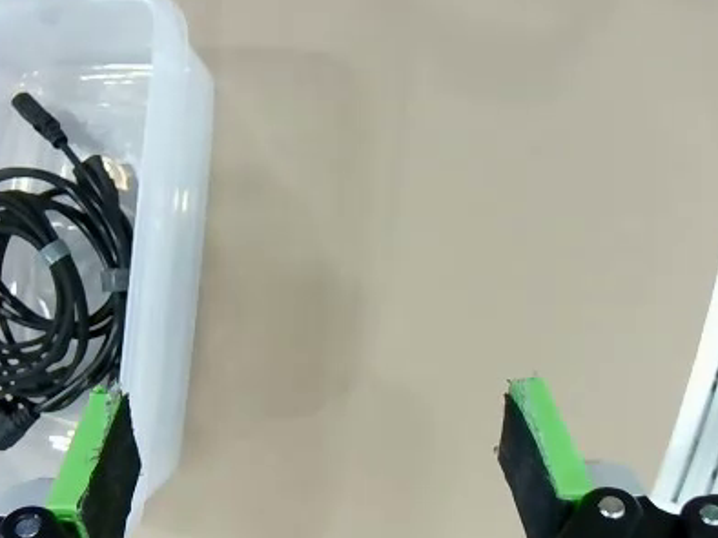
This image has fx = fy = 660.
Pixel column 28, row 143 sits 0.450 m from the camera.
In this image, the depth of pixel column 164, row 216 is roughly 0.341 m.
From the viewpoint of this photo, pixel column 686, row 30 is 0.381 m away.
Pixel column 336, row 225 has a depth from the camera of 0.422 m.
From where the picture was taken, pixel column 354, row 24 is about 0.422 m away.
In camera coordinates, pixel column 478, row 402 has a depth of 0.404 m.
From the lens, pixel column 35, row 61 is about 0.431 m away.
